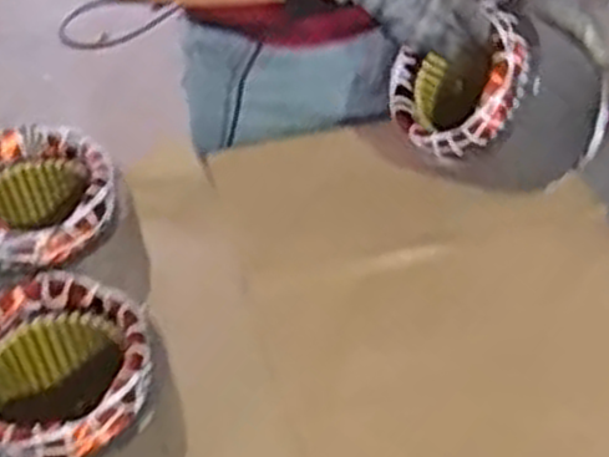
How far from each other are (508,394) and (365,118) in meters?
0.382

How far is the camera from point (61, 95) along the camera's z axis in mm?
2621

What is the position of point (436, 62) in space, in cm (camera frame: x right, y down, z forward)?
(12.7, -15.9, 95.1)

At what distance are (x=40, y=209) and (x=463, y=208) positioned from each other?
0.401 m

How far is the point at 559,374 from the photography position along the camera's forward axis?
2.761 feet

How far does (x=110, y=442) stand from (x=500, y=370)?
0.341m

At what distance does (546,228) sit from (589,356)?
152mm

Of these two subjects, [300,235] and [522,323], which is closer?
[522,323]

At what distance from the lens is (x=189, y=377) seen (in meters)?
0.882

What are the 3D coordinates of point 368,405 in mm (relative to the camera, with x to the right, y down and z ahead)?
(53, 147, 829)

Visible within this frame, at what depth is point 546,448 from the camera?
793 millimetres

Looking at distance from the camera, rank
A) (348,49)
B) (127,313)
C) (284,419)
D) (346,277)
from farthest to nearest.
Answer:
(348,49), (346,277), (284,419), (127,313)

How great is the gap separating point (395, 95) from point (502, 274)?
197 mm

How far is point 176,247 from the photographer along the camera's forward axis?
3.266ft

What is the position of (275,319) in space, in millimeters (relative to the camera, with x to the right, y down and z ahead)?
(-26, 83, 913)

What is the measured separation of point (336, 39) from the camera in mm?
1011

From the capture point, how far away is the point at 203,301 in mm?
944

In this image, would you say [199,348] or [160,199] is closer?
[199,348]

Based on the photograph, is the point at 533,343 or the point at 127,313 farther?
the point at 533,343

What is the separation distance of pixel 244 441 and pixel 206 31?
17.70 inches

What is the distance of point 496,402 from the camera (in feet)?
2.689

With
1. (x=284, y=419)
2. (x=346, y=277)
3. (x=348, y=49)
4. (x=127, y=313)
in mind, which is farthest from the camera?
(x=348, y=49)

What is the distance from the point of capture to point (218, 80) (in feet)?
3.503
